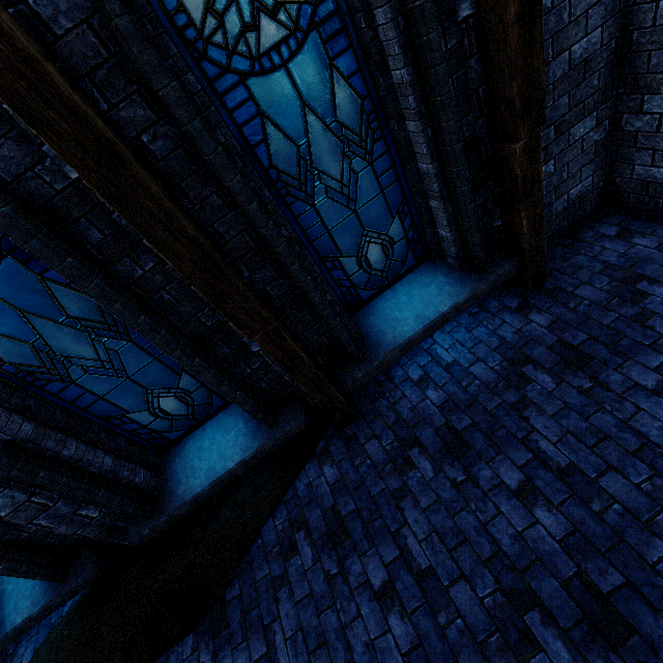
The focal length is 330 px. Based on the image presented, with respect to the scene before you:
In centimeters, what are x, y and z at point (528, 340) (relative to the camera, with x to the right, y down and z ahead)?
(221, 10, 372)

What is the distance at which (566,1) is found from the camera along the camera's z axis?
2.82 meters

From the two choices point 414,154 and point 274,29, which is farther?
point 414,154

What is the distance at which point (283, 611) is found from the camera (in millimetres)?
3152

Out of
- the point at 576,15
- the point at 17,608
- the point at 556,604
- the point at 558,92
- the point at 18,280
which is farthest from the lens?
the point at 17,608

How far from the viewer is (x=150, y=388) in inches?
146

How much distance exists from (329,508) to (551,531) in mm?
2020

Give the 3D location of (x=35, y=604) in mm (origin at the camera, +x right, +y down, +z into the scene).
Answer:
(-3394, 3133, 3805)

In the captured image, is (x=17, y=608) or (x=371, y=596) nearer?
(x=371, y=596)

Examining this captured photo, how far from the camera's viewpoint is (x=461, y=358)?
3.96 m

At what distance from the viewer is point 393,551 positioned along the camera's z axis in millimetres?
3045

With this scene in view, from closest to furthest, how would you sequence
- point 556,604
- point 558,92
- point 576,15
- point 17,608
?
point 556,604
point 576,15
point 558,92
point 17,608

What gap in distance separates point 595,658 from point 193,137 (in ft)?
14.0

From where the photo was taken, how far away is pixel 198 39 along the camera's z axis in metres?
2.37

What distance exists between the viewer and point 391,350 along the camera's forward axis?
3.75 meters

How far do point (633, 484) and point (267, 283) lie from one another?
11.2ft

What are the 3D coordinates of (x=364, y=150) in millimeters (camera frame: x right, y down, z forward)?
(317, -1757, 3223)

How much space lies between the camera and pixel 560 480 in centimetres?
281

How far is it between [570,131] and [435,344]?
2712 millimetres

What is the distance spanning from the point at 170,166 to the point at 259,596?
3.99m

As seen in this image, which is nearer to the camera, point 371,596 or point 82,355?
point 371,596

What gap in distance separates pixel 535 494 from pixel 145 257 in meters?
3.77

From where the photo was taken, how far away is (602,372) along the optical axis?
317 cm
